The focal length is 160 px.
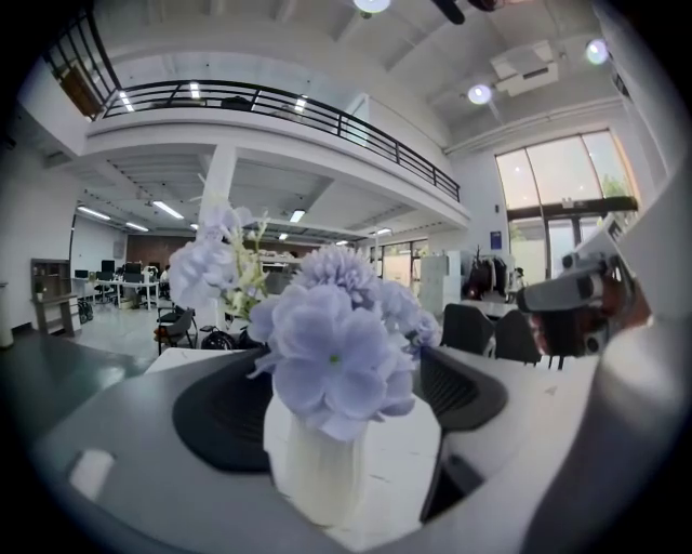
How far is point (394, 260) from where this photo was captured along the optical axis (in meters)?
6.735

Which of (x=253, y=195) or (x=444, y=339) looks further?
(x=253, y=195)

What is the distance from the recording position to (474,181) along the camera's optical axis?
3749 mm

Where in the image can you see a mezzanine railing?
[282,107]

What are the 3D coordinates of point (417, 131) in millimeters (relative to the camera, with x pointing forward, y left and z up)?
(3408, -1887, 3770)

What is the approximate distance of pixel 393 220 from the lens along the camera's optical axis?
14.545 feet

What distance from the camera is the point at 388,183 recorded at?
2.428 meters

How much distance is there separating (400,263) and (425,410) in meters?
6.522

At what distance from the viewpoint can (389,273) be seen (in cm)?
689.7

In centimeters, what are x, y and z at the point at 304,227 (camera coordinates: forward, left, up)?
(200.4, 55.6, 54.9)

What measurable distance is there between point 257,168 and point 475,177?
218.74 inches

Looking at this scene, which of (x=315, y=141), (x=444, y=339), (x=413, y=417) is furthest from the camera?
(x=315, y=141)

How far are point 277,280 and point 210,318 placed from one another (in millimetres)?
810

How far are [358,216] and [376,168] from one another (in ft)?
7.867

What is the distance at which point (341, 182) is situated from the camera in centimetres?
270.1

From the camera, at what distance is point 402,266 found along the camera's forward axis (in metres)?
6.366

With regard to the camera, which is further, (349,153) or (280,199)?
(280,199)

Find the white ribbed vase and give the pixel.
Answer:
(319, 464)

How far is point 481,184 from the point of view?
359.0 centimetres
